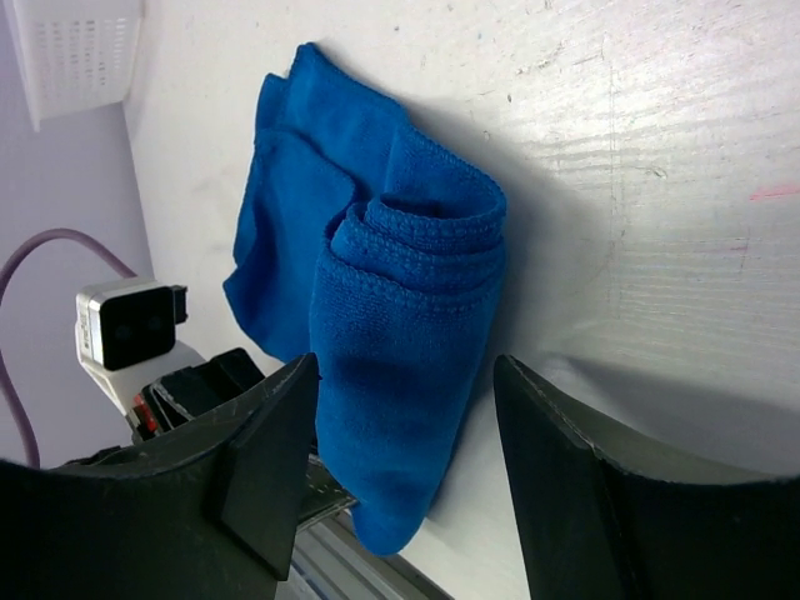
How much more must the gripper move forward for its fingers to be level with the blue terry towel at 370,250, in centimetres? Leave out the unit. 1.8
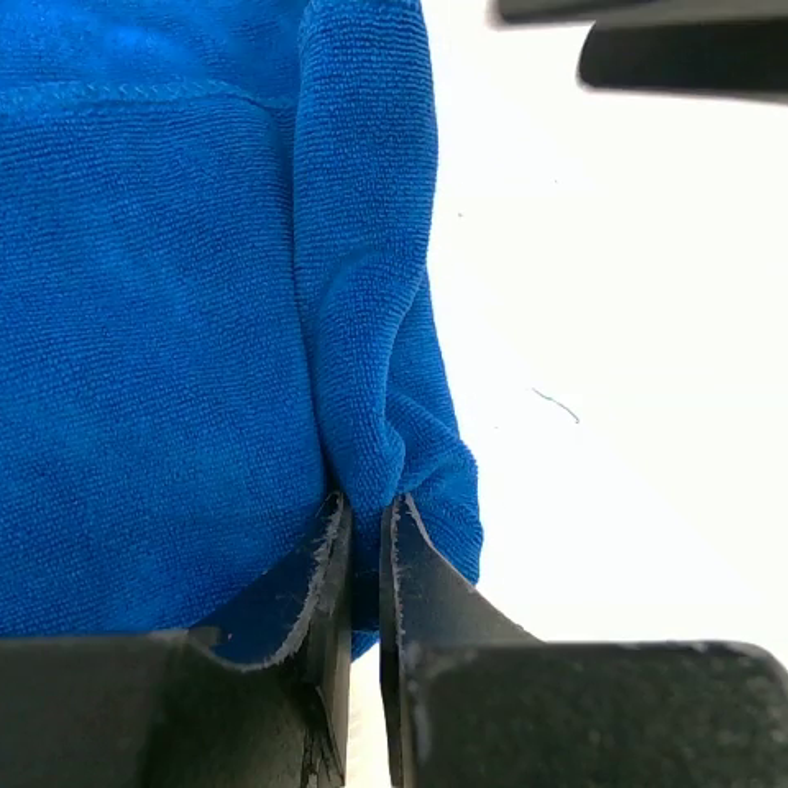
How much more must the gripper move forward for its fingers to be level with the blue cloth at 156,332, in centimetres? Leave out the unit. 1.7
